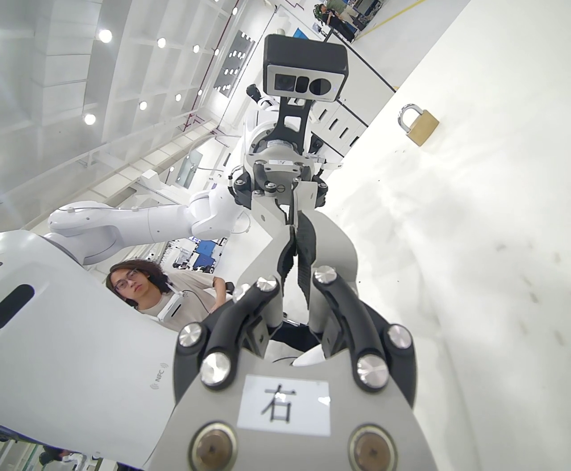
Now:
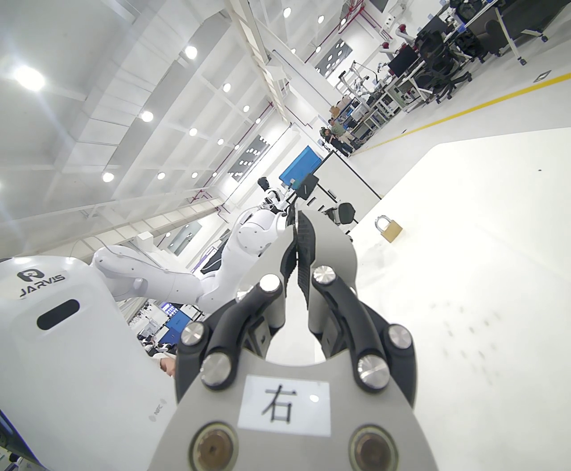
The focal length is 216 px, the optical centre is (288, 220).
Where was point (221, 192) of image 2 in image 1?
[213, 113]
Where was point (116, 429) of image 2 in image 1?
[115, 404]
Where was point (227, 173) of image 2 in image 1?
[214, 88]
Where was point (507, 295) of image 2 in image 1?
out of view
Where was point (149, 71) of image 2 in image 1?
out of view
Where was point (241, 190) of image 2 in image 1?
[233, 107]
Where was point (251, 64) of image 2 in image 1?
out of view
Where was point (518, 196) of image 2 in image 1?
out of view
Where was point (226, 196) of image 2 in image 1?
[219, 117]
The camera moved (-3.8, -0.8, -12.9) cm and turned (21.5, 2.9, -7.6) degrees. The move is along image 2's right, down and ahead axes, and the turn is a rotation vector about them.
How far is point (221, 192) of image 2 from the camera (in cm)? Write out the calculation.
Match in image 1: (213, 113)
Lens distortion: small
Corrected for the turn = (213, 113) rotated by (-21.5, -2.9, 7.6) degrees = (218, 192)
Parallax in x = 218 - 221 = -3 px, too small to triangulate
Estimated depth: about 597.5 cm
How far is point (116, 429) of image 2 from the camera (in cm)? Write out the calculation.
Match in image 1: (115, 404)
Lens distortion: too large to triangulate
Estimated depth: about 27.8 cm
